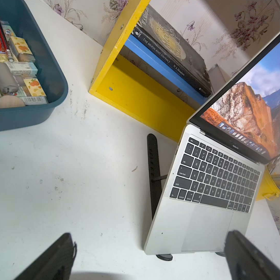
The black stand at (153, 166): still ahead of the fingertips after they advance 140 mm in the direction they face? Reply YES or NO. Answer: YES
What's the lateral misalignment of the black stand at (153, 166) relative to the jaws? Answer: right by 2 mm
